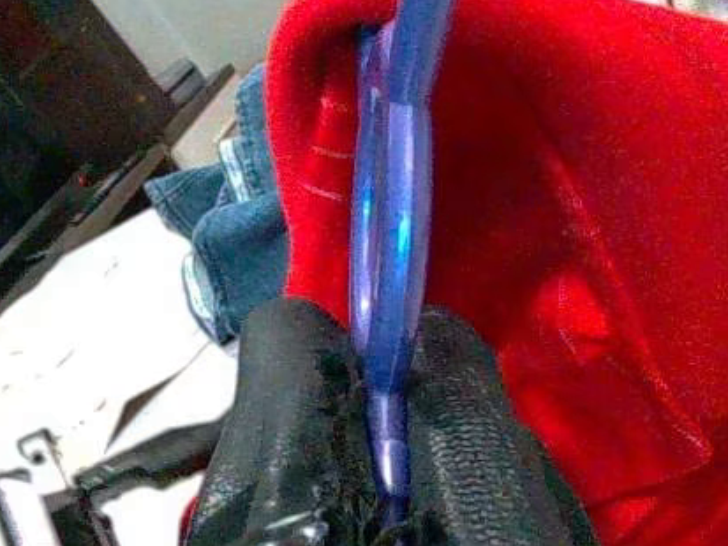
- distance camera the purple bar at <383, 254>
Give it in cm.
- 7.1 centimetres.
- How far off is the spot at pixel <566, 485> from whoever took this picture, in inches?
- 2.7 inches.
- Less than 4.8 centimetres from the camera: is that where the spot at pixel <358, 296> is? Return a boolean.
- False
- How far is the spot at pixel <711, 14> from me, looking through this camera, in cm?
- 22.3 centimetres.
